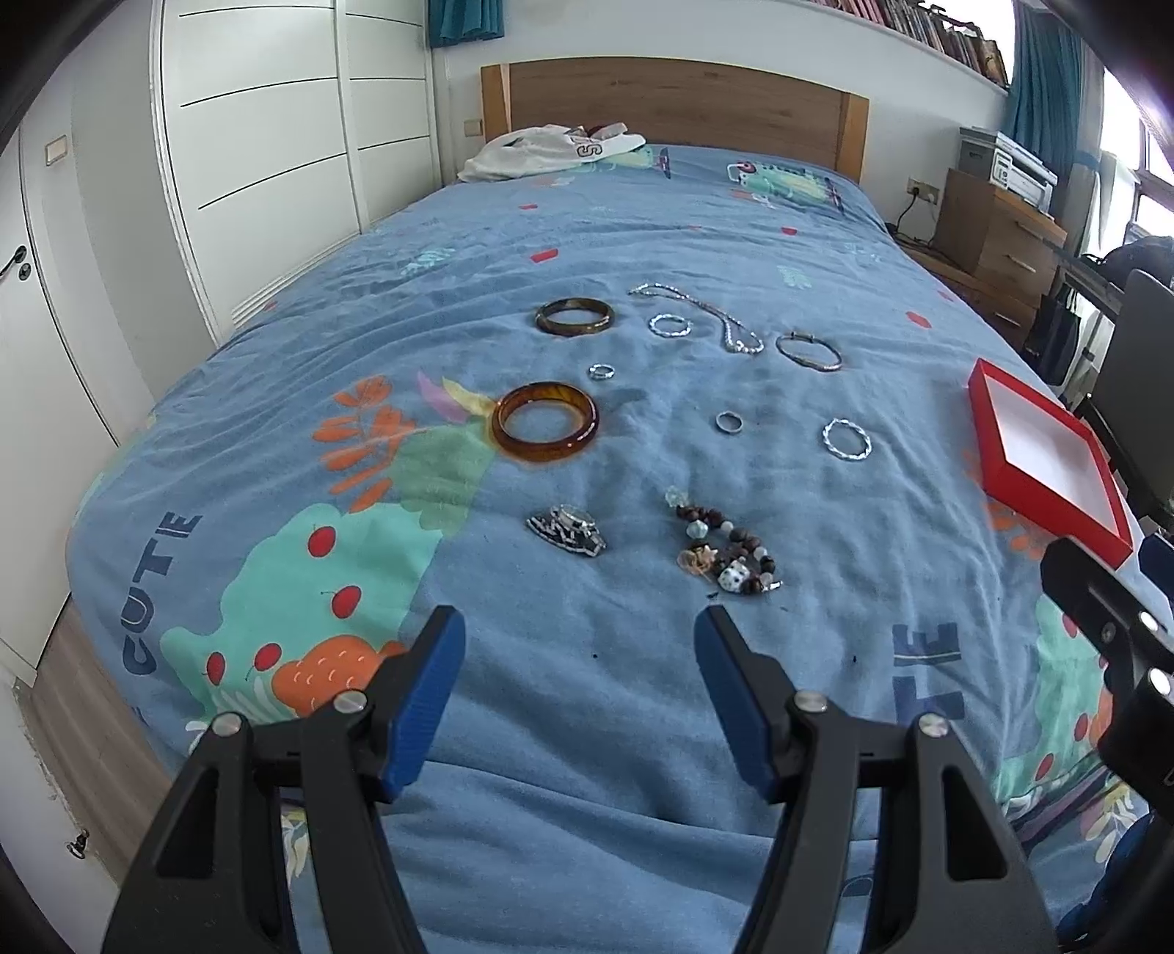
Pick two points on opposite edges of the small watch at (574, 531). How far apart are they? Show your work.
Physical size ≈ 4.7 cm
Edge pixels: (536, 513), (605, 547)
Size in pixels = √((605 - 536)² + (547 - 513)²) = 77 px
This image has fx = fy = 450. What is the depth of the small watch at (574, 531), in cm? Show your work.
Depth = focal length × physical size / size in pixels = 450 × 4.7 / 77 = 27.5 cm
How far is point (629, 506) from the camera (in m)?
0.27
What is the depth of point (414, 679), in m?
0.08
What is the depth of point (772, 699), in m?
0.08
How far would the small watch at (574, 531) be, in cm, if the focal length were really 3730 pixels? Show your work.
Depth = focal length × physical size / size in pixels = 3730 × 4.7 / 77 = 227.7 cm
